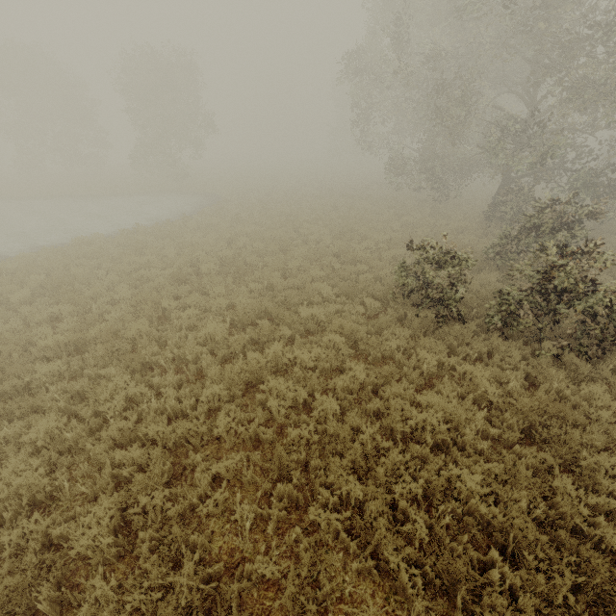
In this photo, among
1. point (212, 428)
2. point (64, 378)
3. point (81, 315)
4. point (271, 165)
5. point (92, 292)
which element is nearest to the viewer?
point (212, 428)

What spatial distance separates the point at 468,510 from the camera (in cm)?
447

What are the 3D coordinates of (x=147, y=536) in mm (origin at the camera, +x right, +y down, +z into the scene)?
(-2142, 3056, 4117)

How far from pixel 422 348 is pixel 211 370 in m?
4.98

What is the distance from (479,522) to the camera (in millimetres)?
4445

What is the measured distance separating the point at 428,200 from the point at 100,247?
21.1m

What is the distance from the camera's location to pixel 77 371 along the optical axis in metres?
7.18

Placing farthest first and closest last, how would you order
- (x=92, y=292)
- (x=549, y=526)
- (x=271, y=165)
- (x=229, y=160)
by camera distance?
(x=229, y=160) → (x=271, y=165) → (x=92, y=292) → (x=549, y=526)

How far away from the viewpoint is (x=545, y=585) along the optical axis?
3469 millimetres

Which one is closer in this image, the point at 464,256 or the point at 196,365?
the point at 196,365

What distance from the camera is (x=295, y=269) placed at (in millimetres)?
11516

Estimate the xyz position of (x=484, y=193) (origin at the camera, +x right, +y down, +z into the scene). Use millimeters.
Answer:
(14694, -9489, 25625)

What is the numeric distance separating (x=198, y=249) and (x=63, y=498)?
10.3m

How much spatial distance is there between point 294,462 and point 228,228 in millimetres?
13852

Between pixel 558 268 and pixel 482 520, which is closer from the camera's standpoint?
pixel 482 520

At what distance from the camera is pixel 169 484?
16.3 ft

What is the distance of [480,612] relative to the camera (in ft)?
11.7

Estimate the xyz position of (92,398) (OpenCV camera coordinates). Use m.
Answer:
(-4.10, 1.73, 5.87)

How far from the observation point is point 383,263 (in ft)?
39.9

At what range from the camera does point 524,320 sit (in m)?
8.23

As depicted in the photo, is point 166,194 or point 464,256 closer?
point 464,256
